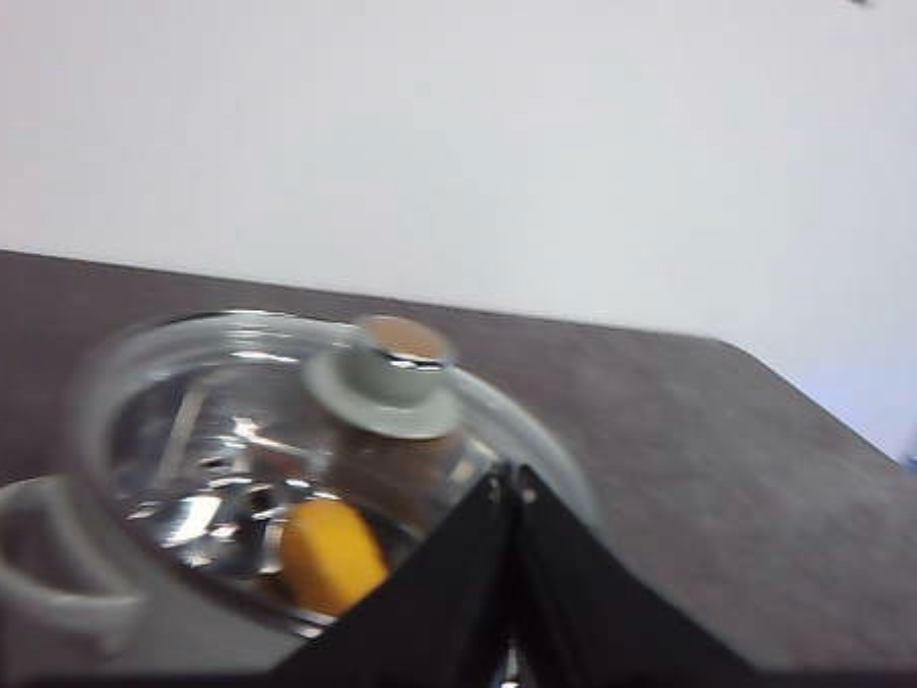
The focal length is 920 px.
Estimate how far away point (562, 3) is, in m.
0.894
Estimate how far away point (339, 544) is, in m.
0.428
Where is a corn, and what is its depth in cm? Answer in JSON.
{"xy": [329, 555], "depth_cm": 42.3}
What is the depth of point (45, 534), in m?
0.332
